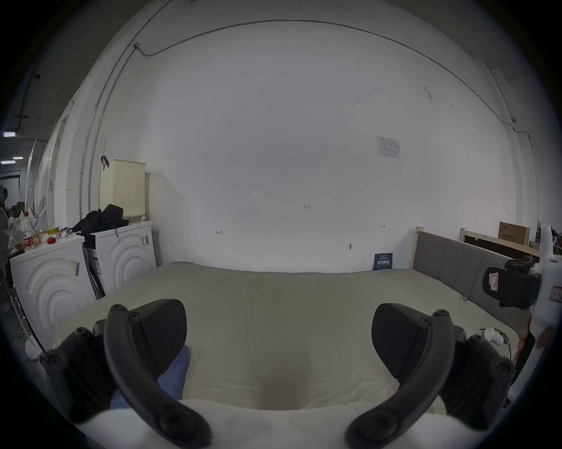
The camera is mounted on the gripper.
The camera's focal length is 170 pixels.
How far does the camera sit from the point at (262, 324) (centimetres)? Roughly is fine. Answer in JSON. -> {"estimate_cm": 58}
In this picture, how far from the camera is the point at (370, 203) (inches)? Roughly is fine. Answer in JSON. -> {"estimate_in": 43}
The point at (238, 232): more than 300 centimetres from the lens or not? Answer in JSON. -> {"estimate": false}
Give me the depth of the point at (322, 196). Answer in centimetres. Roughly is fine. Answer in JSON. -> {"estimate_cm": 111}
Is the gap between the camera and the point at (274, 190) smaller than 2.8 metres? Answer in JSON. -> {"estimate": true}
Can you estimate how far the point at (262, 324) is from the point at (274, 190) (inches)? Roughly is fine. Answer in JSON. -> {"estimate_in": 33}
